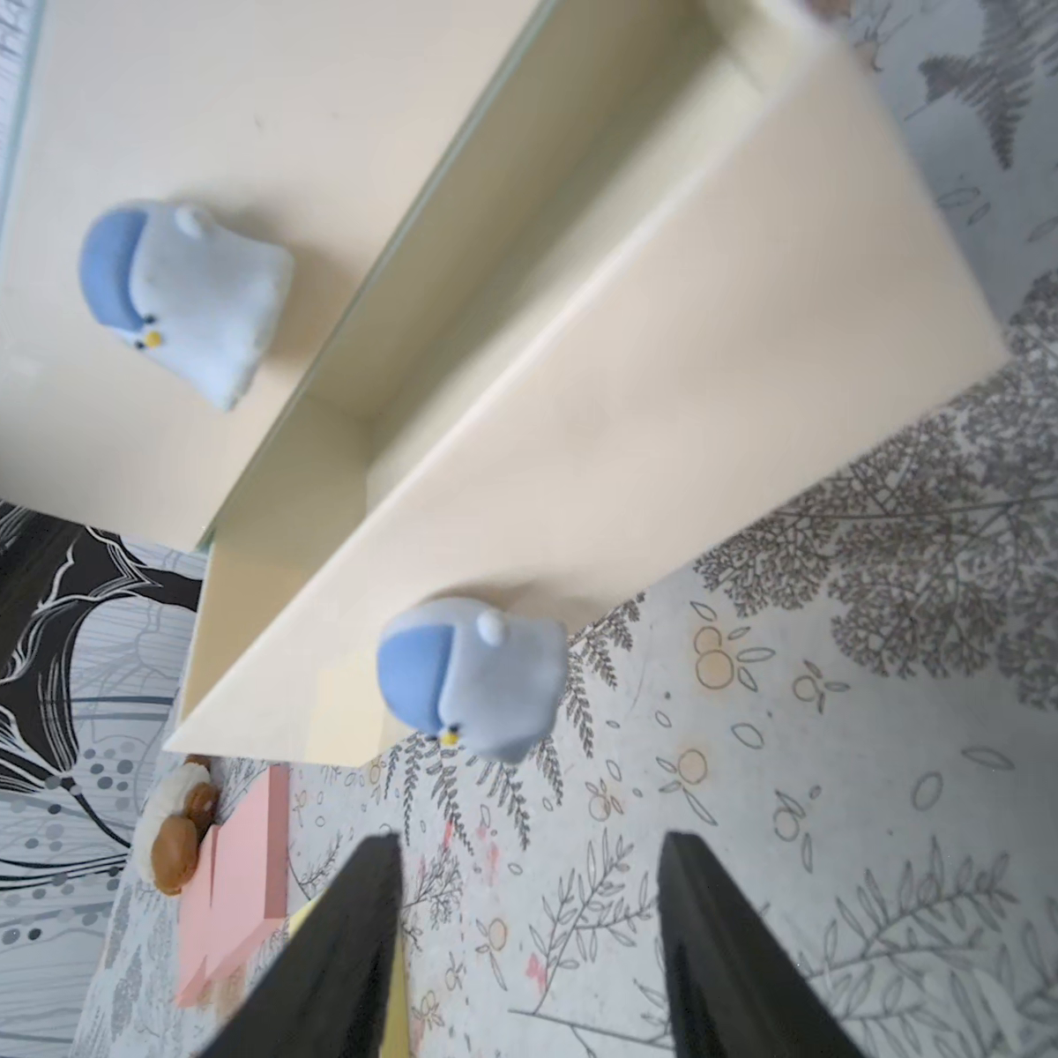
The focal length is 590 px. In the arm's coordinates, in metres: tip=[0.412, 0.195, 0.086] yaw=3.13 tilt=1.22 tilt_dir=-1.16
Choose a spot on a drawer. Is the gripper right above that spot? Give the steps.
Drawer: pixel (607, 394)
Going straight down, the gripper lands at: (761, 888)
Offset right in the image ~ 0.042 m, after correcting for the viewing angle (in raw pixels, the point is left of the landing spot)
Offset up in the image ~ 0.049 m
Image right, in the arm's axes = (cos(yaw), sin(yaw)) = (cos(3.13), sin(3.13)) = (-1.000, 0.012)
Image up, in the arm's axes = (-sin(yaw), cos(yaw)) = (-0.012, -1.000)
Move = offset right * image right + offset up * image up = 0.042 * (-1.000, 0.012) + 0.049 * (-0.012, -1.000) = (-0.043, -0.048) m
Target = tip + move = (0.412, 0.195) + (-0.043, -0.048) = (0.369, 0.147) m
Distance to move = sqrt((-0.043)**2 + (-0.048)**2) = 0.064 m
Lined up (within 0.02 m)? 0.064 >= 0.02, so no
